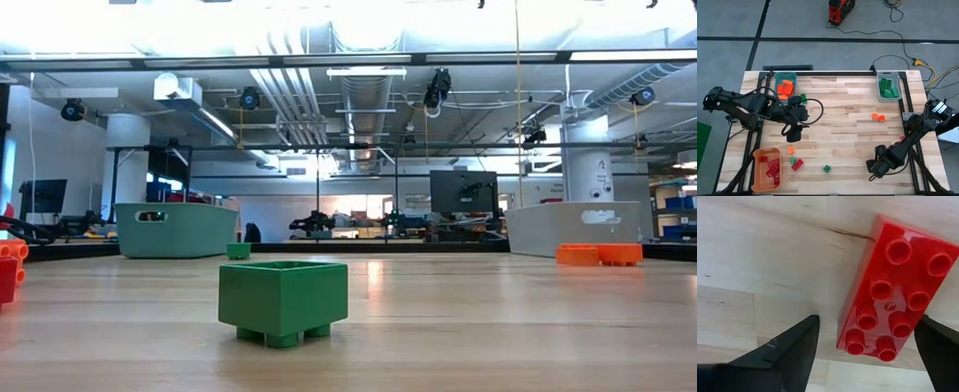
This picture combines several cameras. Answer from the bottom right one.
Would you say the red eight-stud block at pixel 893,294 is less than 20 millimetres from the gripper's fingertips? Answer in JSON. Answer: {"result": false}
